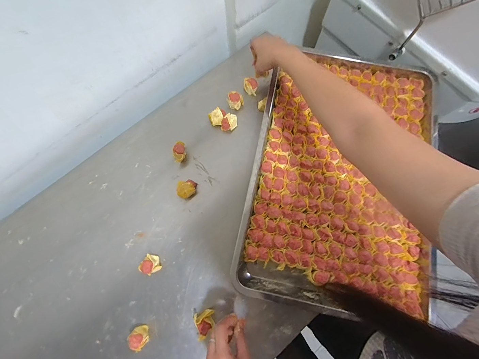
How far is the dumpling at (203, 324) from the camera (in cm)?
45.2
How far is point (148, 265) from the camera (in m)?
0.458
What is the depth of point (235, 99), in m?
0.548
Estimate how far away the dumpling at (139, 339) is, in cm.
44.6
